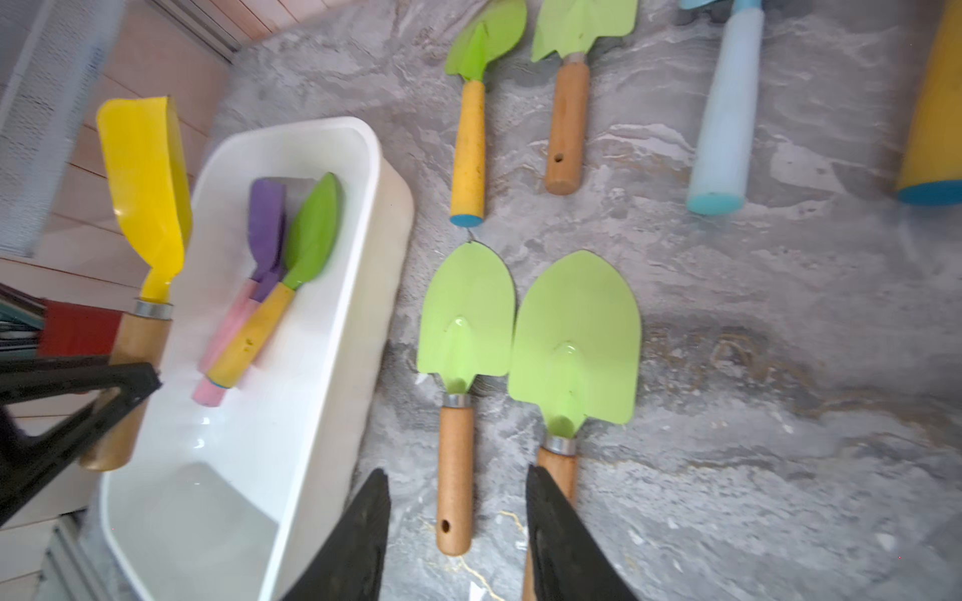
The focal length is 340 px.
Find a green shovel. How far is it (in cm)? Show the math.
Pixel: (576, 353)
Edge pixels: (510, 369), (636, 384)
Size in pixels = sqrt((636 - 510)^2 + (384 - 369)^2) = 127 px
Physical size ≈ 7.3 cm
Distance = focal length * physical size / size in pixels = 340 * 7.3 / 127 = 19.5 cm
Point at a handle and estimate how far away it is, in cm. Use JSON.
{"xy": [469, 148], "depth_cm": 24.8}
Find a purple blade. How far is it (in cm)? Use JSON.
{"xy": [265, 218], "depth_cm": 34.2}
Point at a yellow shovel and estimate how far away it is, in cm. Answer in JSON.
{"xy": [135, 123], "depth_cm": 17.3}
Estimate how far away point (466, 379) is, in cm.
22.6
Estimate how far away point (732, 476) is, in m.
0.17
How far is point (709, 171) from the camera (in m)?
0.18
